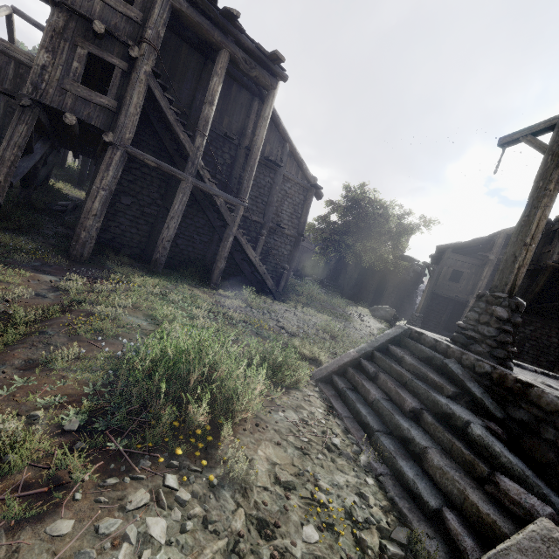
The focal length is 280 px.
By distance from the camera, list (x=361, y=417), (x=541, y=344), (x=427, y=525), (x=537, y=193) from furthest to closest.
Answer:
(x=541, y=344)
(x=537, y=193)
(x=361, y=417)
(x=427, y=525)

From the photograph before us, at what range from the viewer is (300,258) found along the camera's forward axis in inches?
1896

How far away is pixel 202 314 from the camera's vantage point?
6949 millimetres

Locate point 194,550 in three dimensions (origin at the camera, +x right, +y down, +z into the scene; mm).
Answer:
(-572, 1823, 1879)

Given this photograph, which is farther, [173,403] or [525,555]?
[173,403]

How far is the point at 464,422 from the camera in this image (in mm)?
3453

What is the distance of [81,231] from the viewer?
8.84 metres

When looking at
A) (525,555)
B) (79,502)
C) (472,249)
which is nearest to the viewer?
(79,502)

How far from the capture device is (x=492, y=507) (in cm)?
262

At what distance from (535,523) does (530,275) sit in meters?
19.4

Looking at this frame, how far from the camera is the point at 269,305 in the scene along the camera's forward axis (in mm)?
12188

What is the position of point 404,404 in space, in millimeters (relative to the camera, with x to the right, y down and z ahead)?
(1845, 1845, 4113)

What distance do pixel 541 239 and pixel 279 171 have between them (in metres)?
16.2

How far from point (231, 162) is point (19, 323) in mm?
11056

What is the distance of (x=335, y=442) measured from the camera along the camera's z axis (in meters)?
3.63

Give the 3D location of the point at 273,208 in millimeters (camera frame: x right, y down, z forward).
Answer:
(-306, -3838, 15070)

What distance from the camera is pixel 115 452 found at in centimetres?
236

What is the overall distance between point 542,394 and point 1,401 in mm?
5691

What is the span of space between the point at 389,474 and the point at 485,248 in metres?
23.8

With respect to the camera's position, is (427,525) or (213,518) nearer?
(213,518)

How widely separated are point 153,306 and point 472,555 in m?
6.54

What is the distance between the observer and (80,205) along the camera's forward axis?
15.3 metres

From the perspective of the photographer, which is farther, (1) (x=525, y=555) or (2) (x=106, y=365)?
(2) (x=106, y=365)
